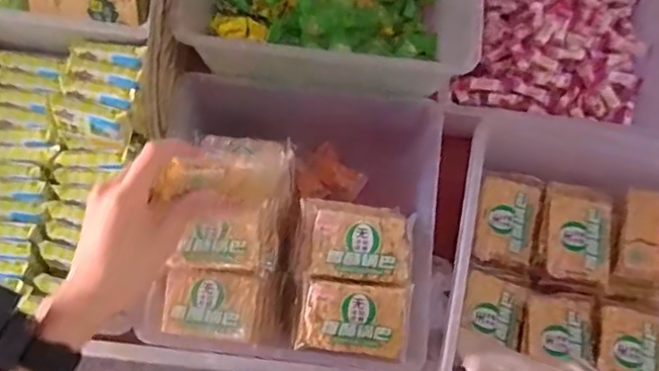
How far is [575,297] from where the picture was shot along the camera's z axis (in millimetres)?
656

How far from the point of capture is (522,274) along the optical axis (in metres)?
0.671

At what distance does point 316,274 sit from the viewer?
58.7 cm

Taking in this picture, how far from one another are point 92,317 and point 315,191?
38.8 centimetres

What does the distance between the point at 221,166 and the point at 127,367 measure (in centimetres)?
107.3

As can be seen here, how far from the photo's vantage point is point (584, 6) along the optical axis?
0.801 meters

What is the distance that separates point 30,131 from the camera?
614mm

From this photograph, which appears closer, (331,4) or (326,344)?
(326,344)

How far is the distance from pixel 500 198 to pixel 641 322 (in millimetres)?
198

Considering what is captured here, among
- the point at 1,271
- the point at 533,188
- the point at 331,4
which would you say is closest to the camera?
the point at 1,271

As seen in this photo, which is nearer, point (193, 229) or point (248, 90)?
point (193, 229)

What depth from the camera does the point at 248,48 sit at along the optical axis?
0.607 metres

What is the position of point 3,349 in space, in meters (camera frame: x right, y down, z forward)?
(-0.218, 0.109, 0.366)

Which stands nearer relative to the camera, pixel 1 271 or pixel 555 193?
pixel 1 271

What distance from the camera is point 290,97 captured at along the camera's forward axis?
2.205 ft

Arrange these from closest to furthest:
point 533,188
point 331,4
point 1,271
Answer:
point 1,271 → point 331,4 → point 533,188

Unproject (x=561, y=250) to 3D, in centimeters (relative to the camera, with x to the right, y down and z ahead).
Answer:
(25.8, 7.3, 65.6)

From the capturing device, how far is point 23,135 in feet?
2.013

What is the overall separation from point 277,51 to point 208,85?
0.287ft

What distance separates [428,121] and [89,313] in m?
0.424

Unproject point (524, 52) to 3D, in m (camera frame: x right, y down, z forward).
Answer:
(0.246, -0.168, 0.759)

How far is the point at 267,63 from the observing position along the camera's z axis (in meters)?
0.625

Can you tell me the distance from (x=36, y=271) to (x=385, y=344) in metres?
0.362
